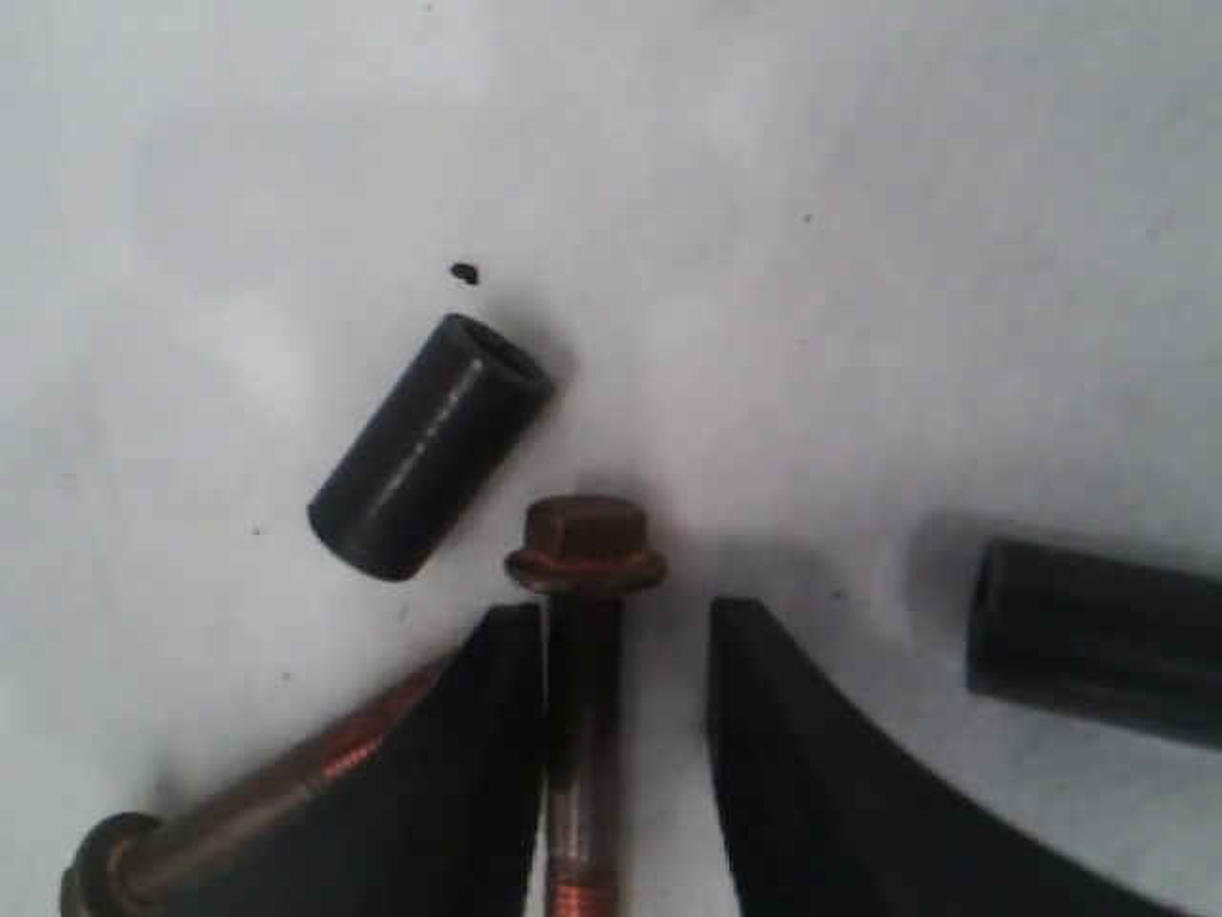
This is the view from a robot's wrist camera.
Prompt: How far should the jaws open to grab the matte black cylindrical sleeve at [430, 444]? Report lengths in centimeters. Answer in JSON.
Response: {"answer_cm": 1.6}

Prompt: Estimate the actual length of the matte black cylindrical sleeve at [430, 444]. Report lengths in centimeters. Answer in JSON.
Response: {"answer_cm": 3.5}

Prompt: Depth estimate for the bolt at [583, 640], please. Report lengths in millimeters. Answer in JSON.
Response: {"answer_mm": 114}

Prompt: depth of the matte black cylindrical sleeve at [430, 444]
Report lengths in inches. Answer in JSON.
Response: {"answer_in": 4.5}

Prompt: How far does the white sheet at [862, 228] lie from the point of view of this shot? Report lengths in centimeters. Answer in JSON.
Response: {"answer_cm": 11.4}

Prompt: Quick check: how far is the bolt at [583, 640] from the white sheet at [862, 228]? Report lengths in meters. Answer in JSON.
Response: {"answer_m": 0.060}

